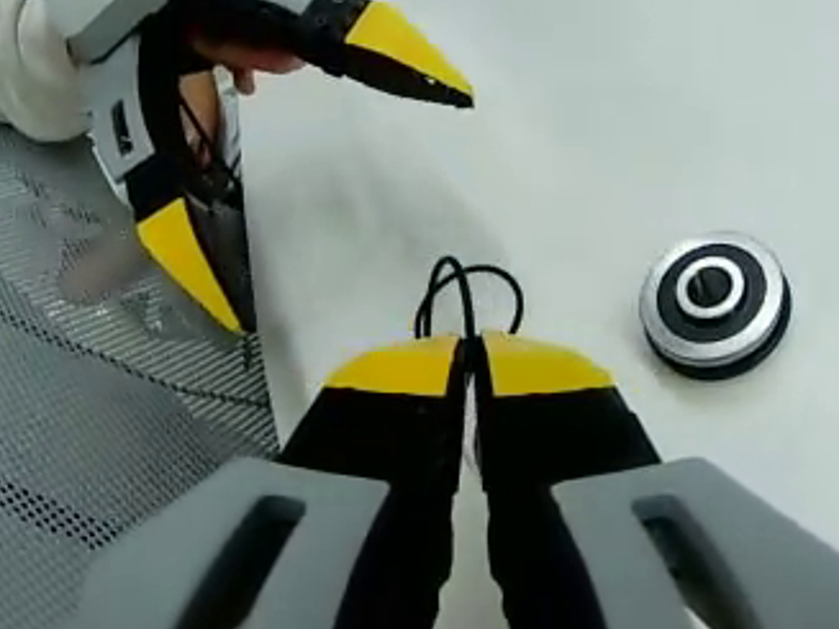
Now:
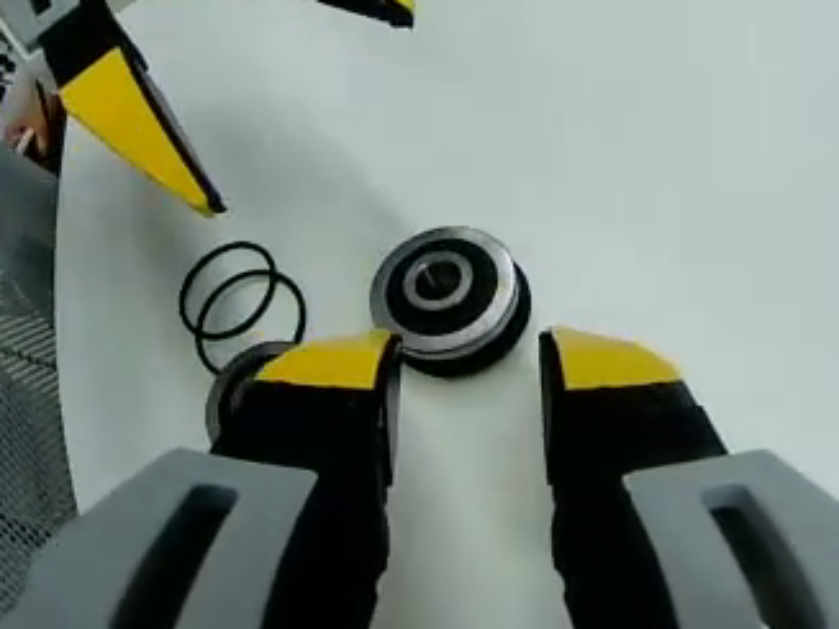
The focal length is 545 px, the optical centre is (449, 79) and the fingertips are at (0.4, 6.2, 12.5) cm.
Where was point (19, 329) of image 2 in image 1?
[185, 357]
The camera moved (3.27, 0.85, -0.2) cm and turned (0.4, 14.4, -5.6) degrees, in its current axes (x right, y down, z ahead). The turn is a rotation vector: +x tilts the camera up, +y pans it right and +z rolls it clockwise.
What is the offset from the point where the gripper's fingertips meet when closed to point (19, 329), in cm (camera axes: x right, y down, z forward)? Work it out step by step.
Match in image 1: (185, 357)
Lens distortion: too large to triangulate
Depth ≈ 18.3 cm
Right of the camera ≈ -21.1 cm
Down from the camera ≈ 12.3 cm
From the fingertips = (right, down, depth) - fingertips = (-21.1, 12.3, 18.3) - (0.4, 6.2, 12.5) = (-21.5, 6.1, 5.8) cm
Would closing now pinch that exact spot? no
